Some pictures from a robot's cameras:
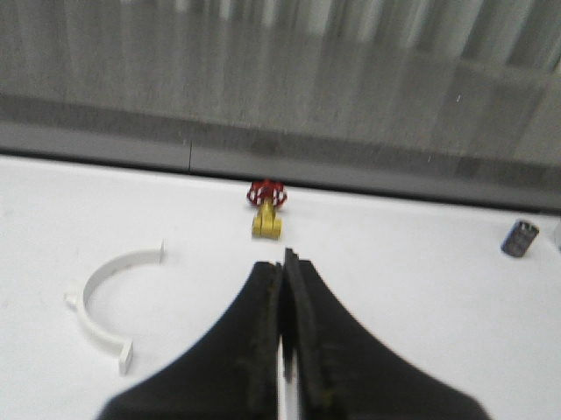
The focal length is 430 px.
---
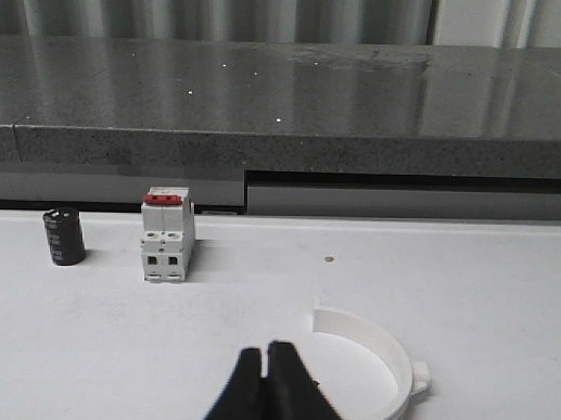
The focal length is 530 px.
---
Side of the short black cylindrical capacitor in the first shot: right.
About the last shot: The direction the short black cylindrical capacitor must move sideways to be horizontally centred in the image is right.
